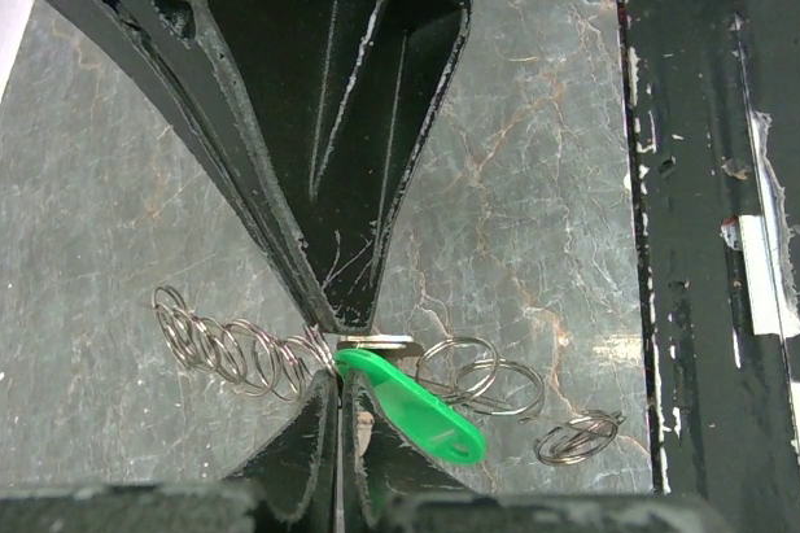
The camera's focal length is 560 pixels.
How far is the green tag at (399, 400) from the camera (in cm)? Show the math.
Actual span ~ 5.1 cm
Opposite edges: (335, 352), (479, 460)
Apparent span = sqrt((479 - 335)**2 + (460 - 352)**2) = 180 px
Distance = focal length * actual span / apparent span = 560 * 5.1 / 180 = 15.9 cm
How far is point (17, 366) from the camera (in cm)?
53.0
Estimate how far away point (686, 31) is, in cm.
36.0
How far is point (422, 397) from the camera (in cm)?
14.6
